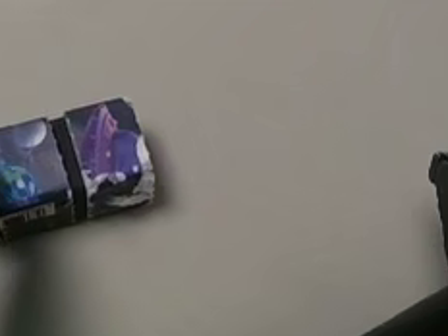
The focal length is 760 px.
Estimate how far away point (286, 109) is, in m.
0.14
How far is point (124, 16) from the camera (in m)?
0.15
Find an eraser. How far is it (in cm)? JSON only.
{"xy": [70, 168], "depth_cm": 12.7}
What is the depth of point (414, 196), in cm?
13.5
